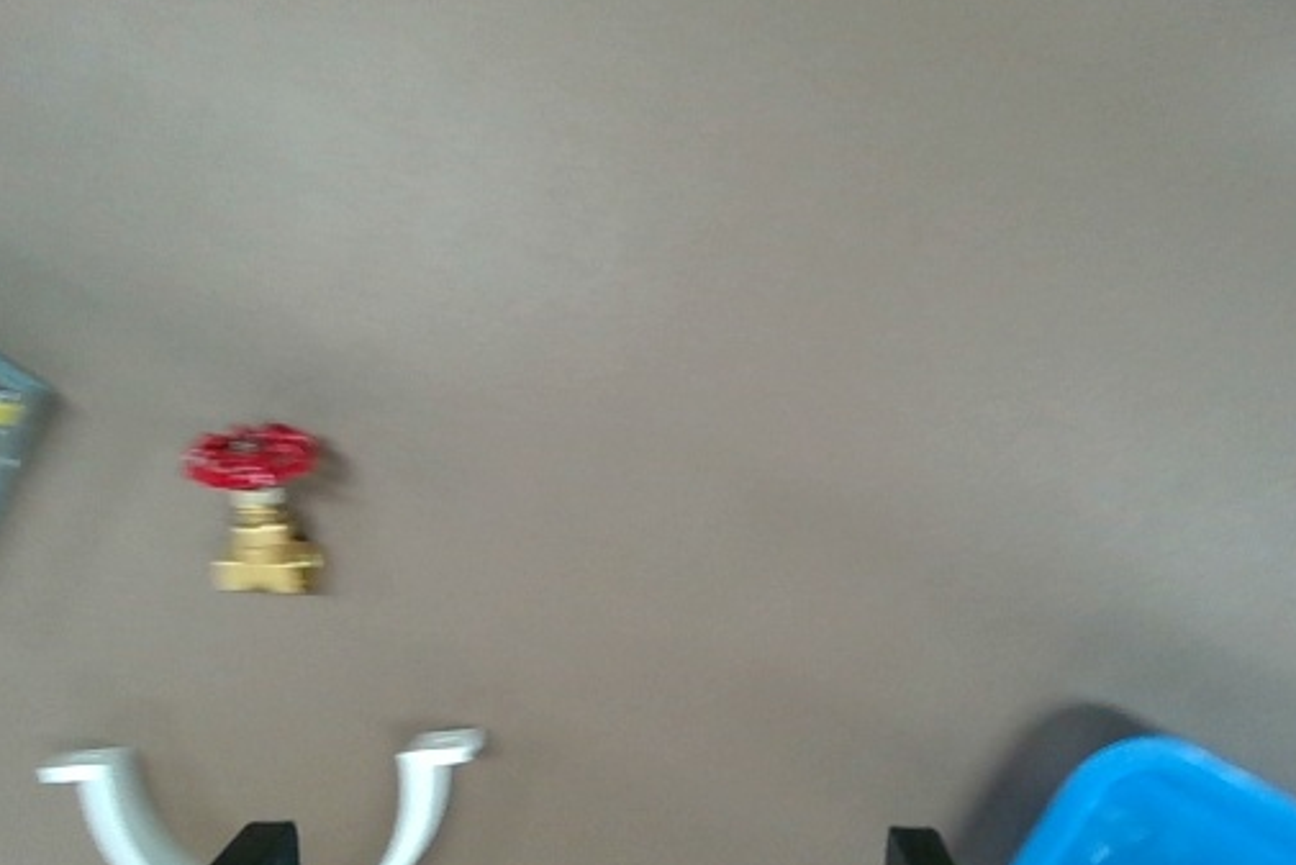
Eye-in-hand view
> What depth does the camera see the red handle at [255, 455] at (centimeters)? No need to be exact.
41 cm
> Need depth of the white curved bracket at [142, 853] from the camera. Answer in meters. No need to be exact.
0.46 m
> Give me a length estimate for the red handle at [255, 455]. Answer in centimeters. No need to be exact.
5 cm
